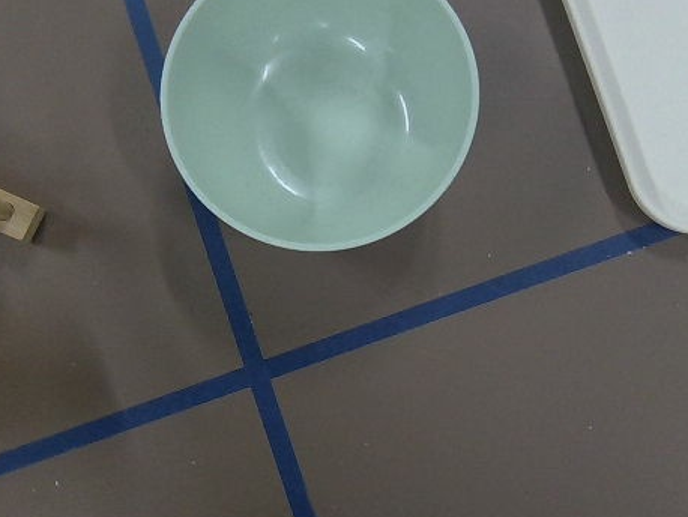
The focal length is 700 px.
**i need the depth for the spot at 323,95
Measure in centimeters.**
33.8 cm

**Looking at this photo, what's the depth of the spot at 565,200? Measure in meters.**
0.339 m

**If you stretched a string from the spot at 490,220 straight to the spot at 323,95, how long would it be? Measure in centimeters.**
10.1 cm

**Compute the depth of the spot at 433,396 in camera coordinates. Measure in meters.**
0.333 m

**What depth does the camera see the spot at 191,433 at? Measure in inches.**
13.3 in

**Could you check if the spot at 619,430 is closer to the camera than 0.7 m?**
yes

